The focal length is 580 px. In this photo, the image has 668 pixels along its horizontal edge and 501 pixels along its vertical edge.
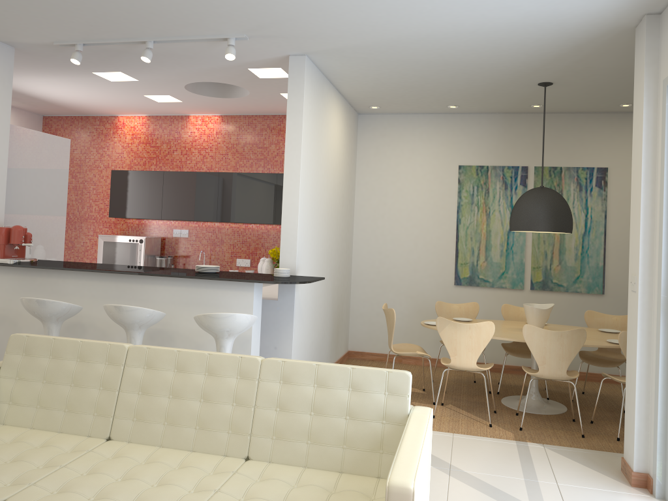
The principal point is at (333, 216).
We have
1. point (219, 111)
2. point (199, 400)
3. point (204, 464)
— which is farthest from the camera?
point (219, 111)

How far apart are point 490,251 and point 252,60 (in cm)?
371

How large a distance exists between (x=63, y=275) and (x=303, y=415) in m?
3.02

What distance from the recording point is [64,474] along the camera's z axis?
263 cm

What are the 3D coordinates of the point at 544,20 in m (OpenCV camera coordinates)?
(1.51, -1.41, 4.16)

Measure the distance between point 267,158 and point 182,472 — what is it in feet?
18.2

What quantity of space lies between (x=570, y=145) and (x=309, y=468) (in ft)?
18.1

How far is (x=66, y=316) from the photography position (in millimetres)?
4486

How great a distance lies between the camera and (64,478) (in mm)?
2594

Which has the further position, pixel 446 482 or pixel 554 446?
pixel 554 446

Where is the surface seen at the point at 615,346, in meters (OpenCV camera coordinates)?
(2.47, 1.14, 5.07)

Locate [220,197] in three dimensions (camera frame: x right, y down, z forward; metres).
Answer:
(-1.49, -0.24, 7.62)

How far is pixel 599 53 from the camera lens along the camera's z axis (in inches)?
189

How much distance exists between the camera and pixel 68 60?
5734 mm

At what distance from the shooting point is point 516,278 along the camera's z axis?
7037mm

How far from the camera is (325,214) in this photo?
6085mm

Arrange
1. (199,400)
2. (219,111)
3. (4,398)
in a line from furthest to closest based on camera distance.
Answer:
1. (219,111)
2. (4,398)
3. (199,400)

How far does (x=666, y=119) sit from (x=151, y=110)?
6.39m

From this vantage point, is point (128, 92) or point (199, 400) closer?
point (199, 400)

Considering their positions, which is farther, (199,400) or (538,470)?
(538,470)

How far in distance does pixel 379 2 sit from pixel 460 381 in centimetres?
433

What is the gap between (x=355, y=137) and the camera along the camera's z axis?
744cm

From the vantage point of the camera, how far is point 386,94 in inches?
256
